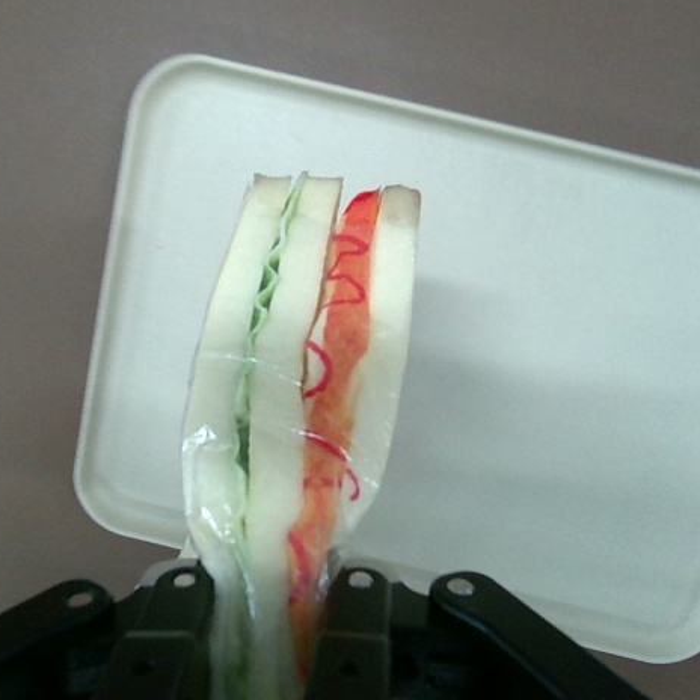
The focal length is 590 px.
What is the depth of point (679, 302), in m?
0.30
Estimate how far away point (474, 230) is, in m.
0.30
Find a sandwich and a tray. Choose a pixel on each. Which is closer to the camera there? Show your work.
Sandwich: pixel (299, 412), depth ~ 12.6 cm
Tray: pixel (589, 382), depth ~ 31.6 cm
Depths: 12.6 < 31.6
Answer: sandwich
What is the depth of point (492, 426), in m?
0.32
